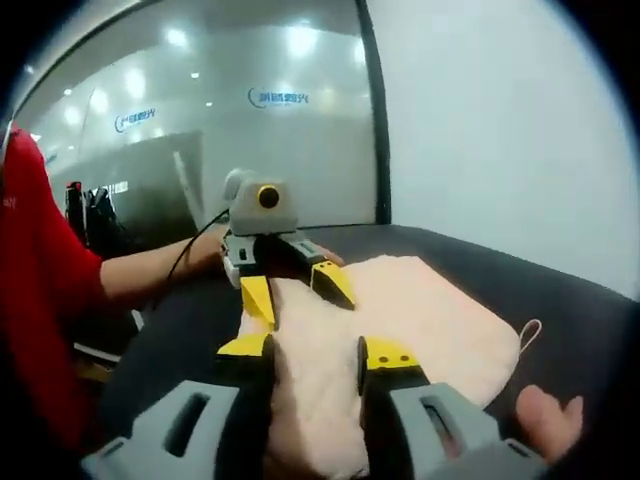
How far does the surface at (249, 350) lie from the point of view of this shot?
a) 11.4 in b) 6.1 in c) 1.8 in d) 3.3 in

d)

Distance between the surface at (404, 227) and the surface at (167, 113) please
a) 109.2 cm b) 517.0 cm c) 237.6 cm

a)

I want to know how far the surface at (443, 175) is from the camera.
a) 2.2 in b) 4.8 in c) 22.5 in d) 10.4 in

c)

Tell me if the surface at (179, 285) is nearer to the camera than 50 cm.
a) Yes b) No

a)

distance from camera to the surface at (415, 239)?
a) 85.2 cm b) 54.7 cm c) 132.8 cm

b)

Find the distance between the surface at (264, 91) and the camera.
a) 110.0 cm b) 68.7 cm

b)

